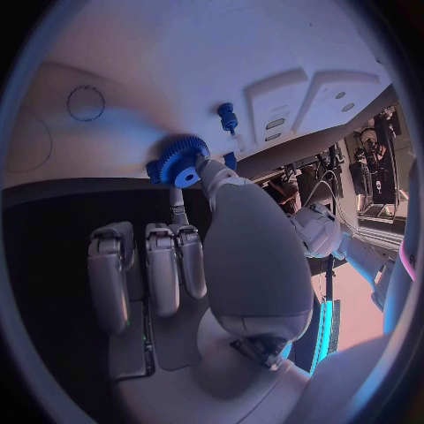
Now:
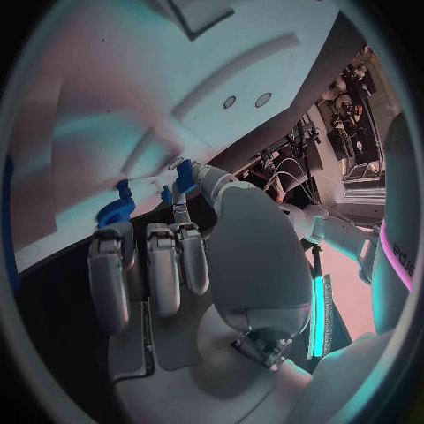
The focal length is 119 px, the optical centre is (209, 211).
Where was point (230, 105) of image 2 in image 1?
[336, 98]
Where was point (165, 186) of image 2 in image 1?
[233, 152]
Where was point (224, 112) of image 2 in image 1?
[331, 101]
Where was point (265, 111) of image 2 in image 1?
[338, 118]
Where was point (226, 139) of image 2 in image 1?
[306, 128]
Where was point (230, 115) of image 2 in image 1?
[329, 106]
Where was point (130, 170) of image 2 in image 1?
[259, 93]
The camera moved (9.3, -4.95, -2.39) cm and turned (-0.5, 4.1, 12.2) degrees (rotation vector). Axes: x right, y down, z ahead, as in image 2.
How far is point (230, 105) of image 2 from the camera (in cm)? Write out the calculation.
Same point in image 1: (336, 98)
Lens distortion: too large to triangulate
Estimated depth ≈ 9.2 cm
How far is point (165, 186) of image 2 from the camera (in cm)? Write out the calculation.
Same point in image 1: (233, 152)
Lens distortion: too large to triangulate
Estimated depth ≈ 21.5 cm
